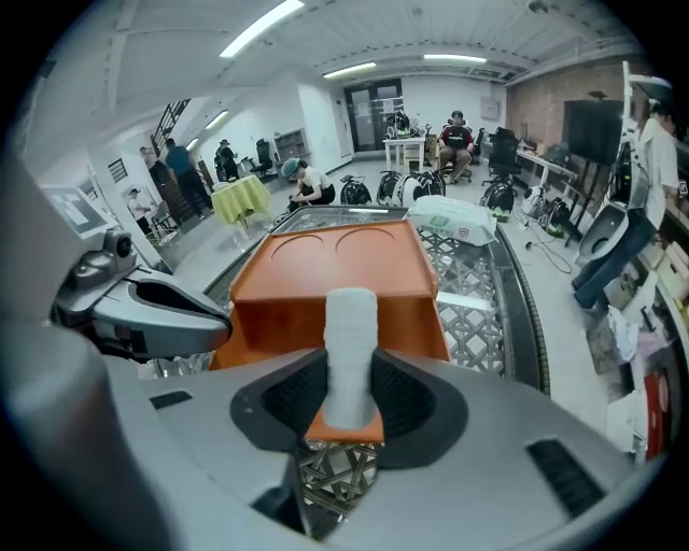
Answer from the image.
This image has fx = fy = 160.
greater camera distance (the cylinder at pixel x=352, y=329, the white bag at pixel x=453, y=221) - the white bag
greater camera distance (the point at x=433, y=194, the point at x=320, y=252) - the point at x=433, y=194
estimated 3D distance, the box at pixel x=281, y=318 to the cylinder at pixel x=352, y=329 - 0.15 meters
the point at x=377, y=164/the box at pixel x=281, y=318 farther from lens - the point at x=377, y=164
